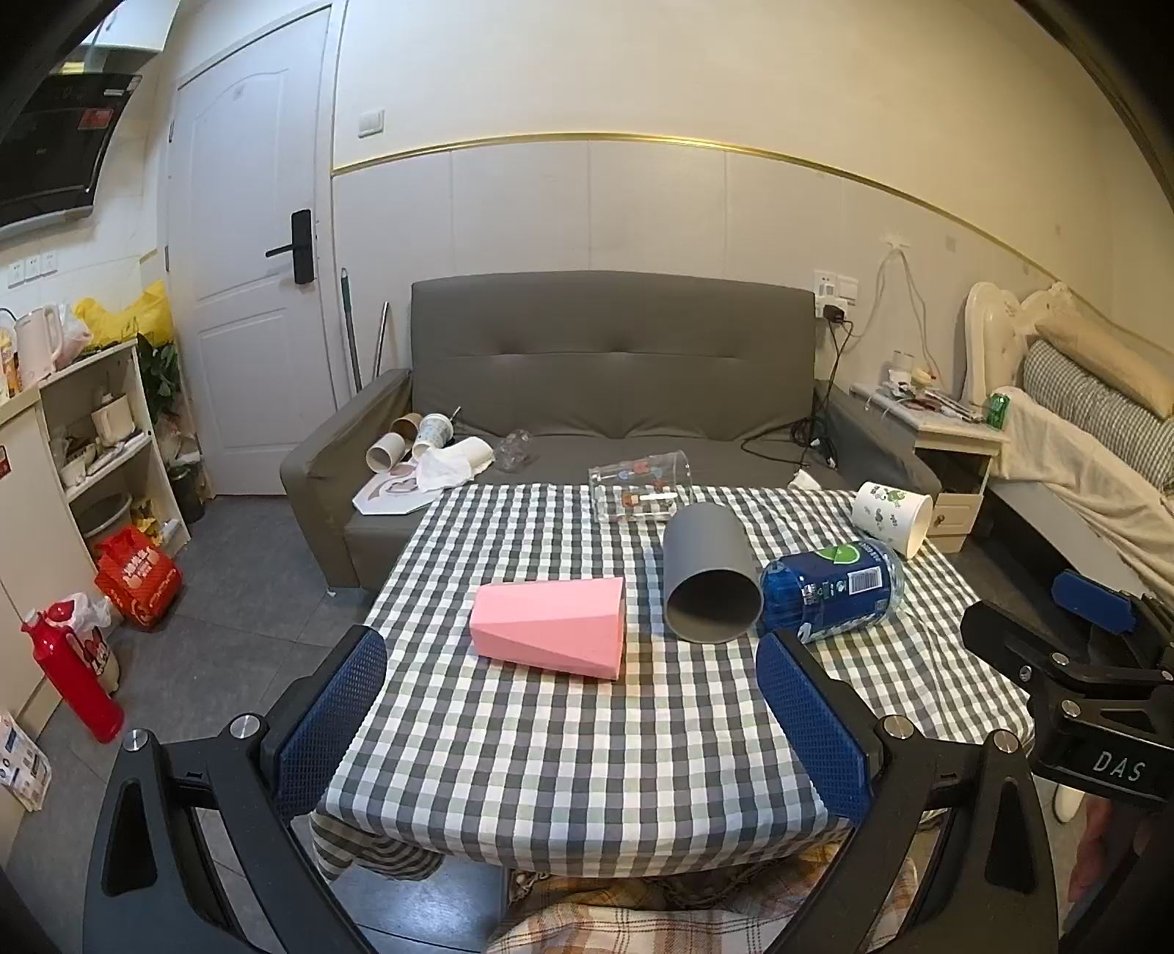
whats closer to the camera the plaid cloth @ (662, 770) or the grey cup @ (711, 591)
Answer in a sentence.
Between the grey cup @ (711, 591) and the plaid cloth @ (662, 770), the nearer to the camera turns out to be the plaid cloth.
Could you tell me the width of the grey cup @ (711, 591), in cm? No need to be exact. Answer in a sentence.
The breadth of the grey cup @ (711, 591) is about 7 cm.
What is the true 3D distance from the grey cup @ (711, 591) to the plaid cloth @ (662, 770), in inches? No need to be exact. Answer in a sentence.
The direct distance between the grey cup @ (711, 591) and the plaid cloth @ (662, 770) works out to 6 in.
